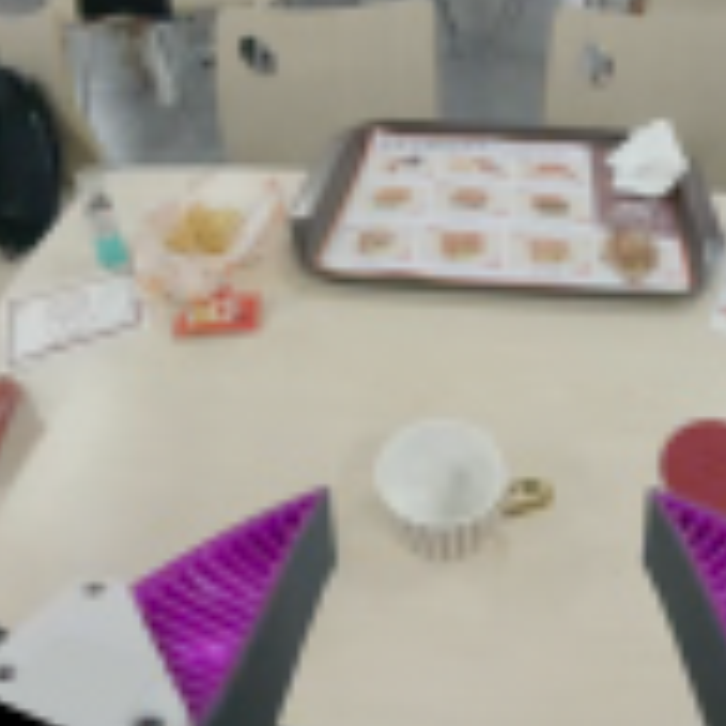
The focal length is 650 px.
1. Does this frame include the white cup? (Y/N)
Y
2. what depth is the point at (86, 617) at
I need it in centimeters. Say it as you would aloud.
nine centimetres
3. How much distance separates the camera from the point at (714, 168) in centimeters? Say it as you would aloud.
ninety-one centimetres
